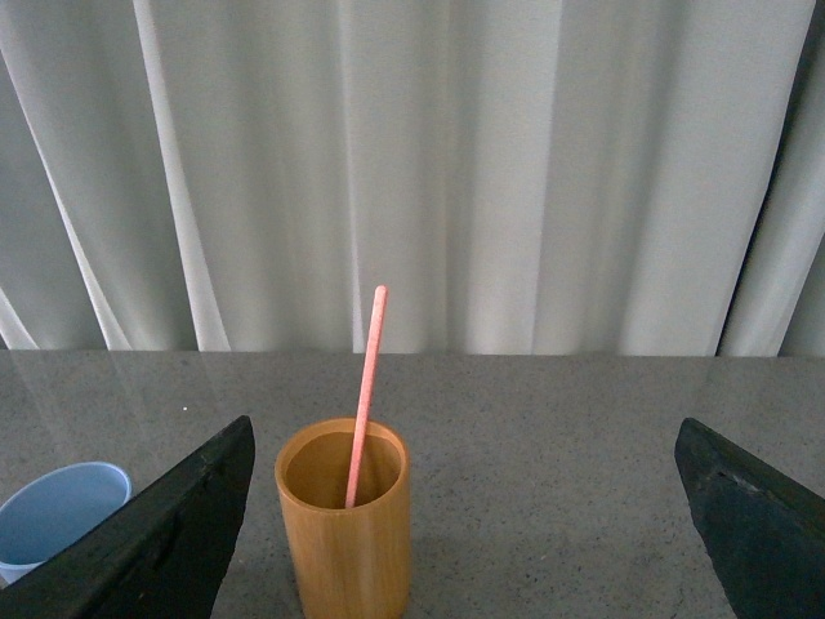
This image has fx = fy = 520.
**Question:** I need the offset from my fingertips to the holder located at (344,543) along my own left/right, up/down and forward/back axes. Answer in m. Round it.
**Answer:** left: 0.05 m, then down: 0.19 m, then forward: 0.11 m

